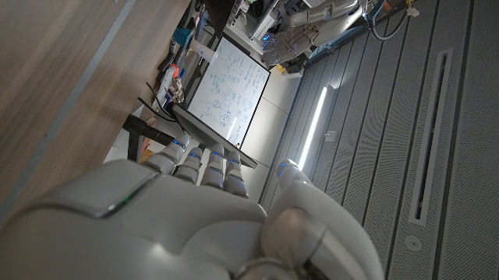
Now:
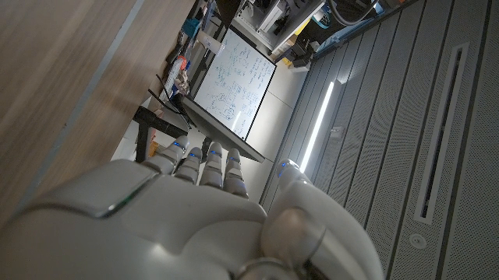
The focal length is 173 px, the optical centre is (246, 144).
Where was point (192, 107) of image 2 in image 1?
[185, 116]
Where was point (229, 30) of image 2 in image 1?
[223, 39]
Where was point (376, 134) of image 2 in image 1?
[370, 137]
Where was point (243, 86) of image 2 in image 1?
[238, 93]
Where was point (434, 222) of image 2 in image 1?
[428, 224]
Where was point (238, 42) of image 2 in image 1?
[232, 50]
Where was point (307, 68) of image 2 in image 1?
[300, 74]
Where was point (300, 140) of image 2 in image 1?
[295, 145]
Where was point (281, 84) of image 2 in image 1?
[276, 90]
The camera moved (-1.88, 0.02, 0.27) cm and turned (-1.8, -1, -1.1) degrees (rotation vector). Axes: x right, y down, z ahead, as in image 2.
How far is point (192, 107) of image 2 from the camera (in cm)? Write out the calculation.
In image 1: (185, 116)
Lens distortion: small
Corrected for the turn = (185, 116) rotated by (1.8, 1, 1.1) degrees = (189, 109)
Disparity in x = 189 − 192 = -3 px, too small to triangulate
Estimated depth ≈ 60.2 cm
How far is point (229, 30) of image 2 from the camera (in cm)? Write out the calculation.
In image 1: (223, 39)
Lens distortion: small, but non-square pixels can throw off triangulation
Estimated depth ≈ 218.9 cm
